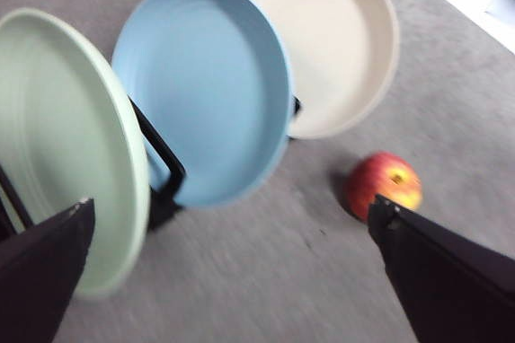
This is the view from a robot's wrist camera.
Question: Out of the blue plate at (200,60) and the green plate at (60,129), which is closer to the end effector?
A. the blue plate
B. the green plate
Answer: B.

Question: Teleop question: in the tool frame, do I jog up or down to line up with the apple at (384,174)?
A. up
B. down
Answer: B.

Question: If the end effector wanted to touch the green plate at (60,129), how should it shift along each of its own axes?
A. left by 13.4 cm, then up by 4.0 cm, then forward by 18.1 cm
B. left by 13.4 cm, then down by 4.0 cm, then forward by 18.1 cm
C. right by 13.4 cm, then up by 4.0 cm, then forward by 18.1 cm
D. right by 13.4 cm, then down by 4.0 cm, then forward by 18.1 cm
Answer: B.

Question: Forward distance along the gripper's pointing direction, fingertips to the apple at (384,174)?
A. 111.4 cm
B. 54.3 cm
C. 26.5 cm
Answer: C.

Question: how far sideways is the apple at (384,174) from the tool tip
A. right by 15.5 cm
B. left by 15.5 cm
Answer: A.

